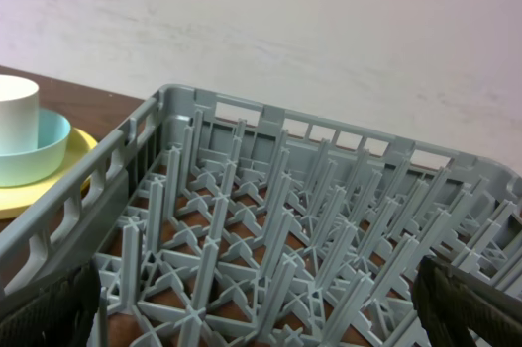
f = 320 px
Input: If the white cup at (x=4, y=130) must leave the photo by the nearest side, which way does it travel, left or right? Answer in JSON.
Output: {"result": "left"}
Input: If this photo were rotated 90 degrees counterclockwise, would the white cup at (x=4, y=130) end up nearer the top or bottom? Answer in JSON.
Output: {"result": "bottom"}
